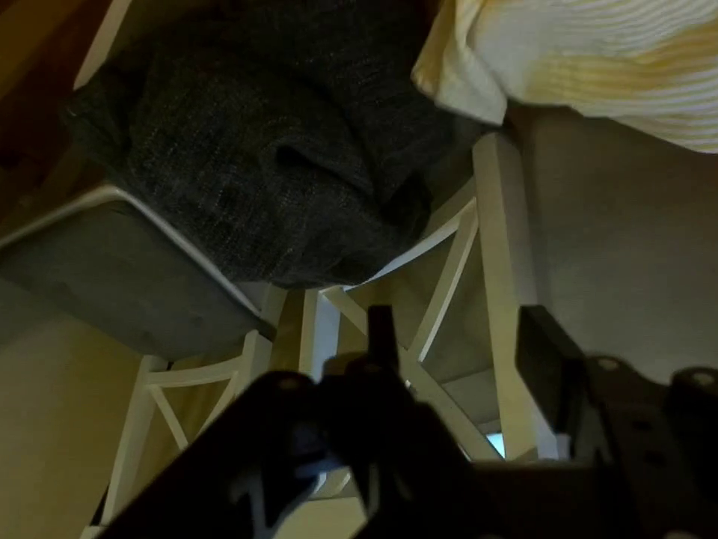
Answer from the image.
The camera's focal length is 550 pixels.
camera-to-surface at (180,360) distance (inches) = 48.2
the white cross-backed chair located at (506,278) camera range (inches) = 20.1
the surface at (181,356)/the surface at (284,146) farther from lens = surface at (181,356)
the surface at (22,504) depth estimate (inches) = 48.9
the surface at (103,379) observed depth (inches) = 55.7
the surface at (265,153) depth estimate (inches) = 18.7
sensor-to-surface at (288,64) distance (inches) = 20.5
